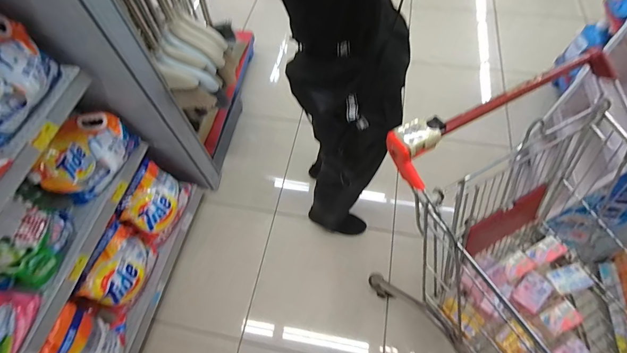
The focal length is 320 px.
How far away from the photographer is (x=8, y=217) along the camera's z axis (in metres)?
0.946

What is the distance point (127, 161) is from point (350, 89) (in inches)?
39.52

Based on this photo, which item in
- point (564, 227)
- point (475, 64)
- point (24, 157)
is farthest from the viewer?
point (475, 64)

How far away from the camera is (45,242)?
1013 mm

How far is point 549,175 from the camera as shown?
0.808 metres

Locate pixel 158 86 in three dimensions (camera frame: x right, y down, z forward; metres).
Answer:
(-0.597, -0.347, 1.240)

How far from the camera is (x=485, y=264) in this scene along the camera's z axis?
0.904 meters

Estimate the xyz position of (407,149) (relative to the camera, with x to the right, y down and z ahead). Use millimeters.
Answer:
(173, -49, 593)

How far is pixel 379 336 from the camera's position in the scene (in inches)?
55.15

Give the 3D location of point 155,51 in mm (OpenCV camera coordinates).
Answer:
(-569, -450, 1162)

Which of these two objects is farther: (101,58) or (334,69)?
(101,58)

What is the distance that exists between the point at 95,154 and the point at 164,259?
1.828 ft

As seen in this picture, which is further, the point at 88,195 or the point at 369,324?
the point at 369,324

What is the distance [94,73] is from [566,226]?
188.5 cm

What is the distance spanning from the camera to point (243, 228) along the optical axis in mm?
1674

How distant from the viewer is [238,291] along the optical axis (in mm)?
1554

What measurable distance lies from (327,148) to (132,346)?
1.156m

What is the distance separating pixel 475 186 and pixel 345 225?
835 millimetres

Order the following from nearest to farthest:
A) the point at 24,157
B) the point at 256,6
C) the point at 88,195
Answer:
the point at 24,157, the point at 88,195, the point at 256,6

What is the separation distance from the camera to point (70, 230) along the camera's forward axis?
109.4 centimetres

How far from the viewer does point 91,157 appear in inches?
44.81

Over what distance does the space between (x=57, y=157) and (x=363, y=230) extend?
4.060ft

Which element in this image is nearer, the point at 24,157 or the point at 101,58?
the point at 24,157
